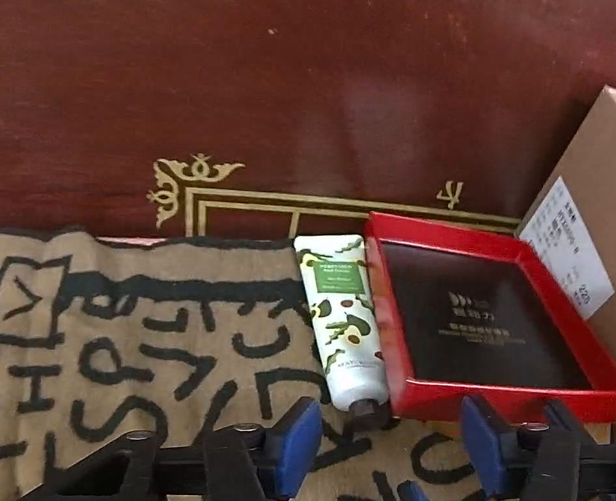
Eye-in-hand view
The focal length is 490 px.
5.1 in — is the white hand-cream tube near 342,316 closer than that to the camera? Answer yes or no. No
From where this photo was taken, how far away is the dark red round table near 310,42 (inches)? 8.1 in
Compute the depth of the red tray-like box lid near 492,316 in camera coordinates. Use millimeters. 217 mm
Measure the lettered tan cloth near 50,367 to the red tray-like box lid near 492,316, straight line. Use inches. 8.2 in
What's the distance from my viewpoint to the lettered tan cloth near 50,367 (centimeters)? 19.4 cm
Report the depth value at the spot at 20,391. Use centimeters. 18.3 cm
